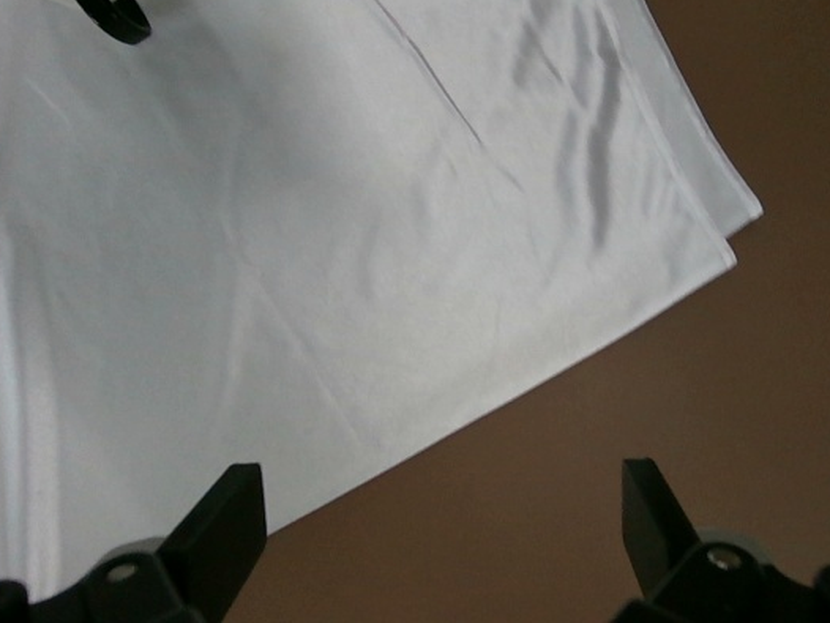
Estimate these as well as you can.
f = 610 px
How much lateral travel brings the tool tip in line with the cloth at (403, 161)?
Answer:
Left: 0.049 meters
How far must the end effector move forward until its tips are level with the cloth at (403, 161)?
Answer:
0.317 meters
